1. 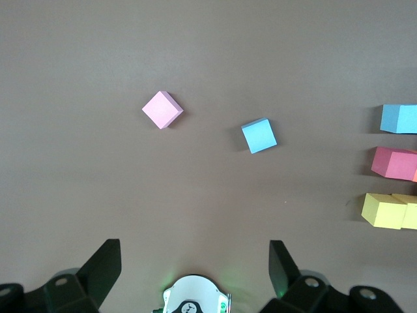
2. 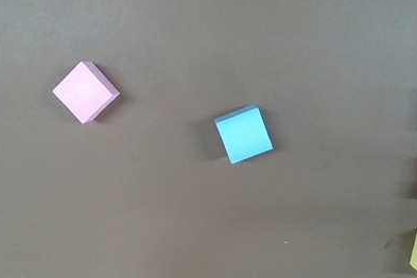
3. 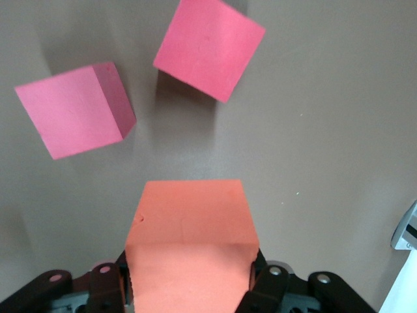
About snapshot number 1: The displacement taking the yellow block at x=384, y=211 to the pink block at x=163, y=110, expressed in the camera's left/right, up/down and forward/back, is 50.6 centimeters left, 22.9 centimeters up and 0.9 centimeters back.
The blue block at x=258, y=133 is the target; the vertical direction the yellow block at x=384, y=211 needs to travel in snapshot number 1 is up.
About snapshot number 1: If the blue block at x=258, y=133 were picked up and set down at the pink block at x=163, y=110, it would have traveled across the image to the left.
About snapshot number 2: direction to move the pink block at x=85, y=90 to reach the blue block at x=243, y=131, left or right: right
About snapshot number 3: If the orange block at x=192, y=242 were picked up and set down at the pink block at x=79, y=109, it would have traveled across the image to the left.
